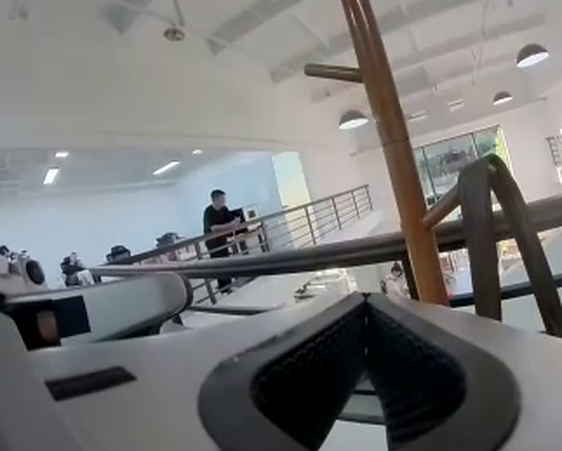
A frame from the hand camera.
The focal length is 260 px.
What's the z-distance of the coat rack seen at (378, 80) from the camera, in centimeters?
22cm

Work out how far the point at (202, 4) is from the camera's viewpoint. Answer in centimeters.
258cm

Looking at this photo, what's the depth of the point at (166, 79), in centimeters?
364cm

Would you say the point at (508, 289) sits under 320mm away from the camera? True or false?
false

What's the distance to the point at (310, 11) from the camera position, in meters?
2.98m

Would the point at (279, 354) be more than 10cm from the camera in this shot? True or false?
false

